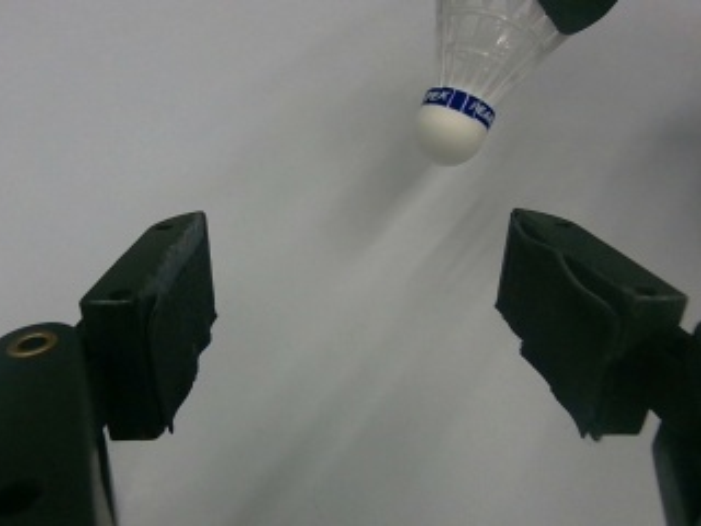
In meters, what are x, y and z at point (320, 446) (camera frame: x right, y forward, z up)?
(-0.011, 0.165, -0.064)

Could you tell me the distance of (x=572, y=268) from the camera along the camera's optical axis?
0.275ft

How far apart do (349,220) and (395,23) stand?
176mm

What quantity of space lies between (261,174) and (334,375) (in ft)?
0.35

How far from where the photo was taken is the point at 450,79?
15.7 cm

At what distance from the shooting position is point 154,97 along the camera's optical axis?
0.25 m

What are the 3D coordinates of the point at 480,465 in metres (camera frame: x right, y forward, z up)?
(0.045, 0.168, -0.071)

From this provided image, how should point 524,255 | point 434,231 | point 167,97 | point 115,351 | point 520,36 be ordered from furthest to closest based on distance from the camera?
point 167,97
point 434,231
point 520,36
point 524,255
point 115,351

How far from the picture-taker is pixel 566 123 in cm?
28.0

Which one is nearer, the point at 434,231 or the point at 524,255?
the point at 524,255

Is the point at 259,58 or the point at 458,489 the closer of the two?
the point at 458,489

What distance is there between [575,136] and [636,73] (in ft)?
0.30

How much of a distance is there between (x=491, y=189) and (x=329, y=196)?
83 mm

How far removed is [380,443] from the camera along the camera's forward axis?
16.8 cm

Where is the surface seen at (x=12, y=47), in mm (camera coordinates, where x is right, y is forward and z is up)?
(-196, 261, 125)

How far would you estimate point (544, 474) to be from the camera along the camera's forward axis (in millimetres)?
170

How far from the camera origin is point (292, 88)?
269 millimetres

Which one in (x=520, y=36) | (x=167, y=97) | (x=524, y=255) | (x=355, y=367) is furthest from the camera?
(x=167, y=97)

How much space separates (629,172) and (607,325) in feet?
0.74

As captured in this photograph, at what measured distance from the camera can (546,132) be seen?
0.896ft

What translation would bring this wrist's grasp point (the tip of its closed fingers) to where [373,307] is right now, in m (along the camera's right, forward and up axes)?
(0.005, 0.084, -0.012)

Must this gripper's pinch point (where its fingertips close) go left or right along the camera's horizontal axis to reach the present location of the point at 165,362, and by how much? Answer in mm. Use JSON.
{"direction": "left", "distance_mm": 35}

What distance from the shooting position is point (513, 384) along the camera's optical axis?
187 millimetres

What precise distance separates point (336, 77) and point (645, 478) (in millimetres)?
242

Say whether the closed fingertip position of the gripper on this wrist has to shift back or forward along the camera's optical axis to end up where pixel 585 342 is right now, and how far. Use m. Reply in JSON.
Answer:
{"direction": "back", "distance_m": 0.033}

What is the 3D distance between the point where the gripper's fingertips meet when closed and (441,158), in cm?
7.2
